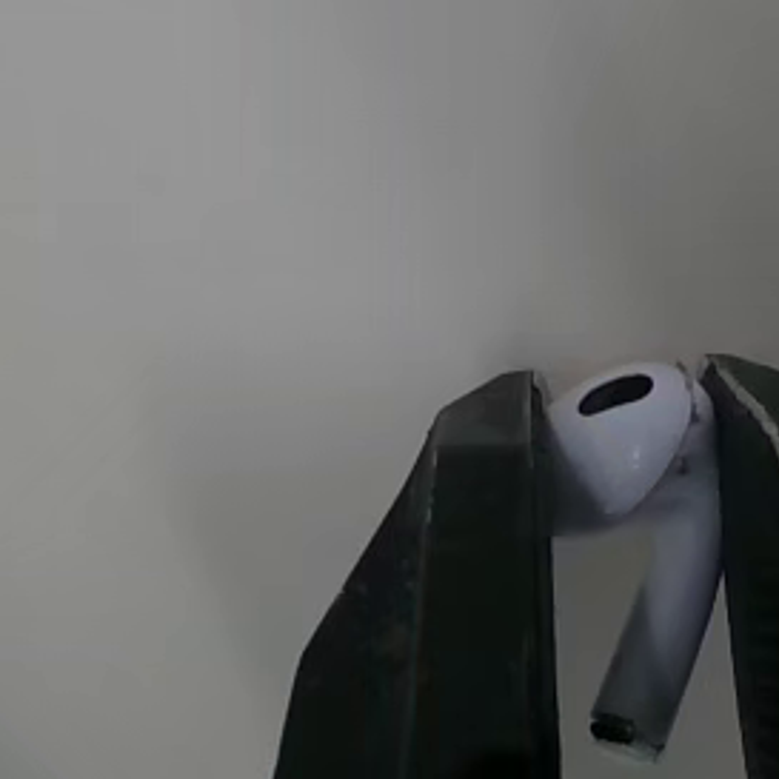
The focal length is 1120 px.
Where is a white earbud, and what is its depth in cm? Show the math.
Position in the image: (634, 429)
Edge pixels: (629, 365), (649, 758)
Size in pixels = √((649 − 629)² + (758 − 365)²) = 394 px
Real size ≈ 3.2 cm
Distance from the camera = focal length × real size / size in pixels = 1120 × 3.2 / 394 = 9.1 cm
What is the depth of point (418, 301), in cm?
10.2
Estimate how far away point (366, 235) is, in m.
0.101
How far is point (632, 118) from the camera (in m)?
0.099
